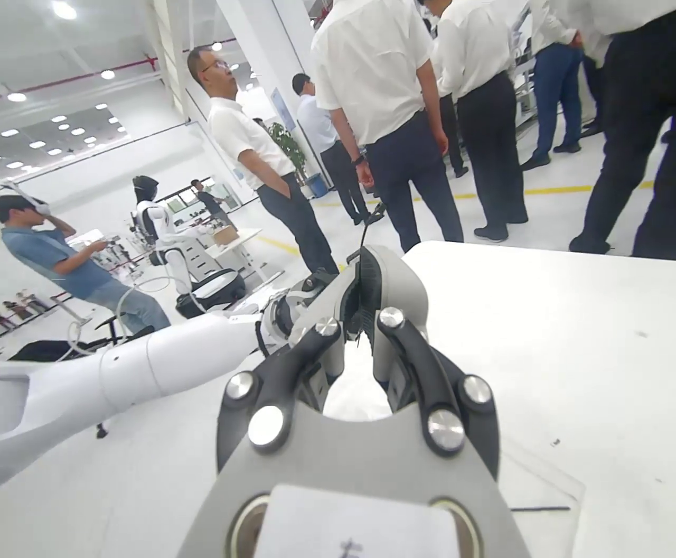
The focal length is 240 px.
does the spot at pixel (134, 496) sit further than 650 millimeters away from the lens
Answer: Yes
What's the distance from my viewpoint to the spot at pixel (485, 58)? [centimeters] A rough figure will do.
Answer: About 119 centimeters
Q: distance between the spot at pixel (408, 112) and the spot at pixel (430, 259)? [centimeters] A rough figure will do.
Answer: About 77 centimeters
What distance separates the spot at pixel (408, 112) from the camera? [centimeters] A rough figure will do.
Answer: About 108 centimeters
